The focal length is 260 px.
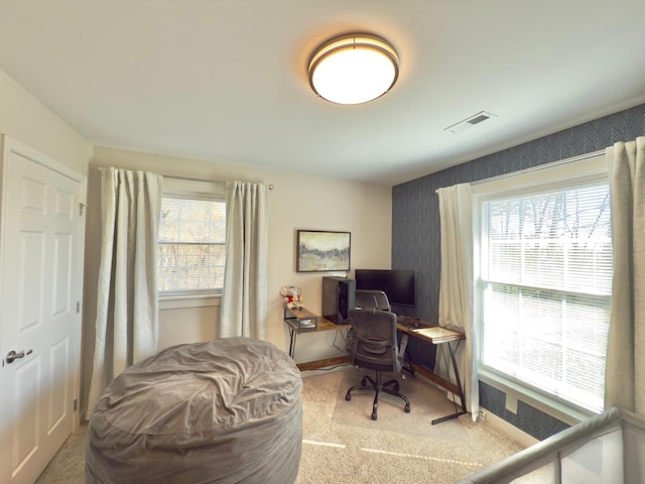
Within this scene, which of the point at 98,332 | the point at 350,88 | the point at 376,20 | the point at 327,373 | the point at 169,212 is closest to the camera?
the point at 376,20

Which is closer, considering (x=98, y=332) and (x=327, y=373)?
(x=98, y=332)

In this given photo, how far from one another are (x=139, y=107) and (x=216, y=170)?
113 centimetres

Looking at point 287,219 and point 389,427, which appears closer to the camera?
point 389,427

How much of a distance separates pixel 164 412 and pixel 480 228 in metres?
2.84

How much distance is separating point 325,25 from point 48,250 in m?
2.25

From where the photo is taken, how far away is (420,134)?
207cm

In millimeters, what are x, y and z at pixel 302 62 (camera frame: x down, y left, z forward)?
(-892, 97, 1273)

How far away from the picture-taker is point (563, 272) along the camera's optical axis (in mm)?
1950

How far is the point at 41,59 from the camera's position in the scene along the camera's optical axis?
4.23ft

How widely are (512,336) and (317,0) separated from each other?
278cm

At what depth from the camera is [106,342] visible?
237 centimetres

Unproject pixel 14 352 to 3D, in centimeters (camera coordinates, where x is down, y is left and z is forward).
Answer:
(63, 176, 147)

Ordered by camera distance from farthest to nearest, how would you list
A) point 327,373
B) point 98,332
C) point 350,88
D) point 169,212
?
1. point 327,373
2. point 169,212
3. point 98,332
4. point 350,88

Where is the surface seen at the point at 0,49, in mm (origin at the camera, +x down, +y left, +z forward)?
(-917, 1537, 1227)

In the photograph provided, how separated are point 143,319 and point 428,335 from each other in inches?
106

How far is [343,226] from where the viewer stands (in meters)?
3.51

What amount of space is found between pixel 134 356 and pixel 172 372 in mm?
931

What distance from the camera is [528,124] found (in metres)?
1.87

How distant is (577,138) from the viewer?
72.1 inches

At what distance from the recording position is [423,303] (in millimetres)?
3150

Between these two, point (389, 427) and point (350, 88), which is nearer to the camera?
point (350, 88)

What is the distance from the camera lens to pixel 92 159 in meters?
2.39
